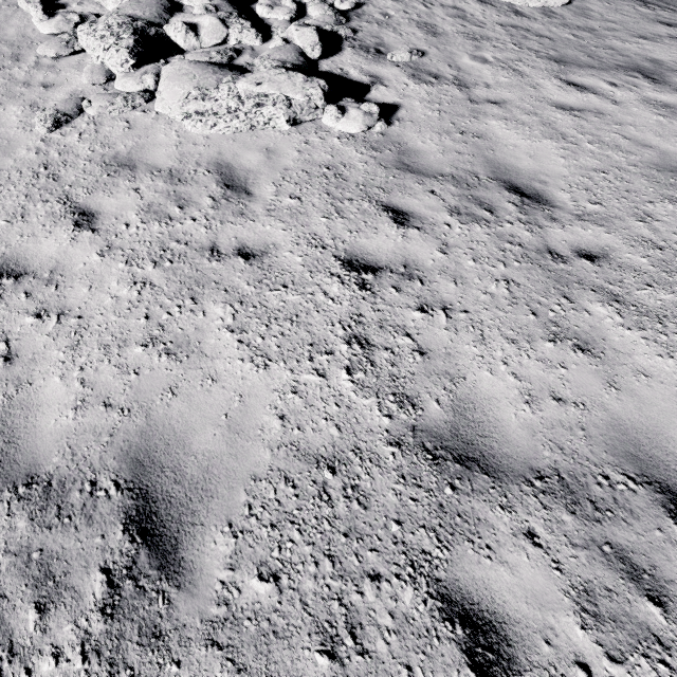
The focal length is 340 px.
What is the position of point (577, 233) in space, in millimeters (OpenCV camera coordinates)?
(3066, -1353, 4352)

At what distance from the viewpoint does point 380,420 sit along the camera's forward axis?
3018 millimetres

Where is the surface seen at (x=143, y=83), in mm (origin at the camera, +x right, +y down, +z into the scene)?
(-3468, -4540, 6016)

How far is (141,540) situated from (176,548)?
0.28 m

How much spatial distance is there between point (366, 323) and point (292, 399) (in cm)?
110

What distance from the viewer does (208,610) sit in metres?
2.26

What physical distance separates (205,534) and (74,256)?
364 centimetres

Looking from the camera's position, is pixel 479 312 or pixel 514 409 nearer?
pixel 514 409

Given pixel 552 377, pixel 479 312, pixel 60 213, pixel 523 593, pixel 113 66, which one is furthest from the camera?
pixel 113 66

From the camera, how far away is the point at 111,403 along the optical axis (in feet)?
10.3

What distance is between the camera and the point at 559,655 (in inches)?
83.1

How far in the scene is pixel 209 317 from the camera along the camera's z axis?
3602 millimetres

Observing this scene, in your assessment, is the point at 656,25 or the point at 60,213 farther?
the point at 656,25

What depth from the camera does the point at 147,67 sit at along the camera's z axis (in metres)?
6.29

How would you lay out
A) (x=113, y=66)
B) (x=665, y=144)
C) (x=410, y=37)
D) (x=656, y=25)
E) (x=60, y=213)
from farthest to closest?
(x=656, y=25), (x=410, y=37), (x=113, y=66), (x=665, y=144), (x=60, y=213)

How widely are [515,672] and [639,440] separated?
2.06 m

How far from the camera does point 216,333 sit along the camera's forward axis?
138 inches

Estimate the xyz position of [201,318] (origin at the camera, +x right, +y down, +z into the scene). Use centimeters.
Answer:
(-146, -21, 360)

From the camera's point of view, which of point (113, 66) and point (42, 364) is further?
point (113, 66)

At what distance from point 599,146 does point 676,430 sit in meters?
4.89

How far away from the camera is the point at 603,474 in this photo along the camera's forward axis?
2734 millimetres

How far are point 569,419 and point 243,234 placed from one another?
4.01 meters

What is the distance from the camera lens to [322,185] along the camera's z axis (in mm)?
4758
